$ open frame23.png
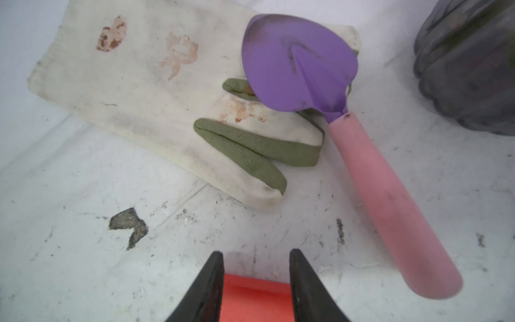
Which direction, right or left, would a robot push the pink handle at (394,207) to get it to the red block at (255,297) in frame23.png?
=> Left
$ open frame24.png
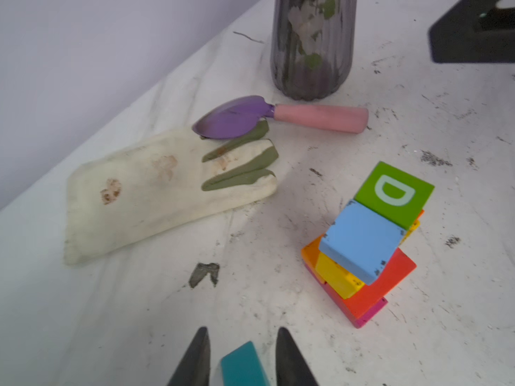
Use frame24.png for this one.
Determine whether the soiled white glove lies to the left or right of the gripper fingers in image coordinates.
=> Left
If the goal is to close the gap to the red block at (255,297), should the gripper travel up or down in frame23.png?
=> Down
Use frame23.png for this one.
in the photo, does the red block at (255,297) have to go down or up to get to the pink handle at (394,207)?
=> Up
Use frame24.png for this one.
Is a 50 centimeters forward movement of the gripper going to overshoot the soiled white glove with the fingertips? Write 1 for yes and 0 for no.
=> 1
